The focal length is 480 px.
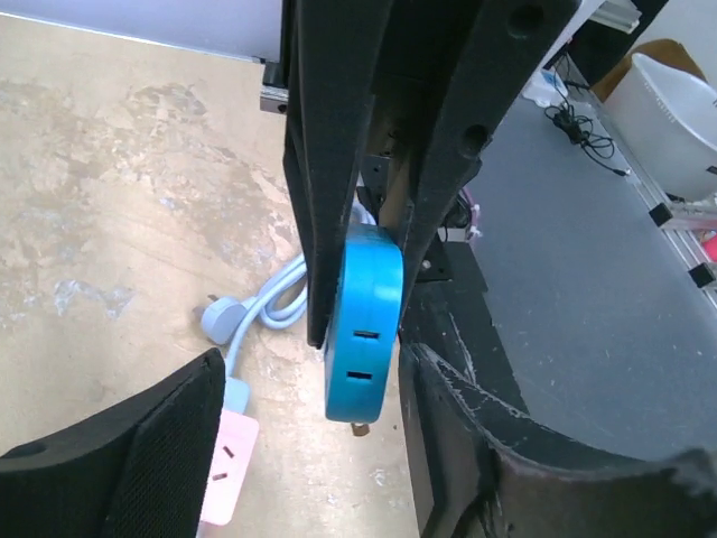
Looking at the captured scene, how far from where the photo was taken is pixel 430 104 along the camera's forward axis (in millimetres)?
126

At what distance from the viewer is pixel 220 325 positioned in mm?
374

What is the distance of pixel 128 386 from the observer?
345 mm

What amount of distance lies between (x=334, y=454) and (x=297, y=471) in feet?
0.108

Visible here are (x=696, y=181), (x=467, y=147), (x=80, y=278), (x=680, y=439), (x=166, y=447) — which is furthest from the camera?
(x=696, y=181)

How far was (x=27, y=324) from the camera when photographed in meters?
0.341

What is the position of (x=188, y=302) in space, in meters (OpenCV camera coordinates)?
(-0.143, 0.028, 0.401)

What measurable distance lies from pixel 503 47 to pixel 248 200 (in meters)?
0.403

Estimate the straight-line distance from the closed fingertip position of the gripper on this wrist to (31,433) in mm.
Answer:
270

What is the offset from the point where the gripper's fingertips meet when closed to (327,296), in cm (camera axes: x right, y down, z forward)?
(0.2, -1.7, 0.5)

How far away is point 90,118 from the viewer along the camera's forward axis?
0.469m

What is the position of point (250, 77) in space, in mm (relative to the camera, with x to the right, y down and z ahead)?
(-136, -240, 601)

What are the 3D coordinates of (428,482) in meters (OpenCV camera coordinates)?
(0.015, 0.047, 0.106)

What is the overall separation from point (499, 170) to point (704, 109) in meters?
0.904

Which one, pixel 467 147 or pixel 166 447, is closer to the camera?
pixel 166 447

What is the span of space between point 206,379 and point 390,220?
0.070 m

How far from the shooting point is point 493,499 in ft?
0.217

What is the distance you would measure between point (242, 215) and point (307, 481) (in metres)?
0.253

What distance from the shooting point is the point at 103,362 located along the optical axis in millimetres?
348

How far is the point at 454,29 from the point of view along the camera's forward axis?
114 mm

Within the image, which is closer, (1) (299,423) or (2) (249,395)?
(2) (249,395)

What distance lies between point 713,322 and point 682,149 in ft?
1.726

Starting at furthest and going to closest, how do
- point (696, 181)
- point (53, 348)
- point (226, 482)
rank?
point (696, 181)
point (53, 348)
point (226, 482)

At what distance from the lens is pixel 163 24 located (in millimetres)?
600

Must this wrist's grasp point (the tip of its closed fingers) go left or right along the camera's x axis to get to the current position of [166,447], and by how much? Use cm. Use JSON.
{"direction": "left", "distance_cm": 2.5}

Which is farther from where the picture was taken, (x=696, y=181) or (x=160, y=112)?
(x=696, y=181)

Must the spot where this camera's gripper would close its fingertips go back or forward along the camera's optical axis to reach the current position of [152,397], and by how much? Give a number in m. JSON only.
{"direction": "back", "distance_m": 0.050}
